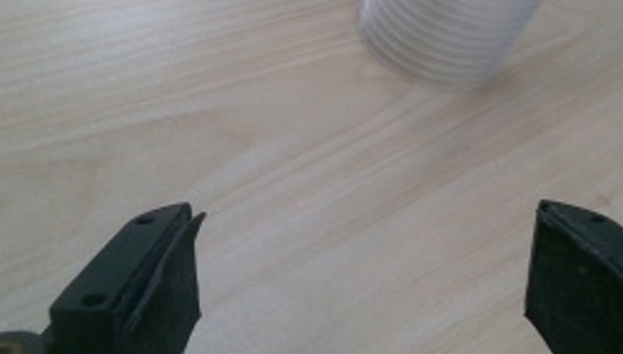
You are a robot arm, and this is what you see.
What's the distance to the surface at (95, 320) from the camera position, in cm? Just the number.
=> 6.4
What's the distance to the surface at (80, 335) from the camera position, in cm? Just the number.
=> 6.5
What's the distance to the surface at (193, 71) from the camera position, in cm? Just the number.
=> 21.3
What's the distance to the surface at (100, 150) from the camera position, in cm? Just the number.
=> 18.3
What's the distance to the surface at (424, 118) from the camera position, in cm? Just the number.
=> 22.7
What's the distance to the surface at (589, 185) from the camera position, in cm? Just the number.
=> 22.7
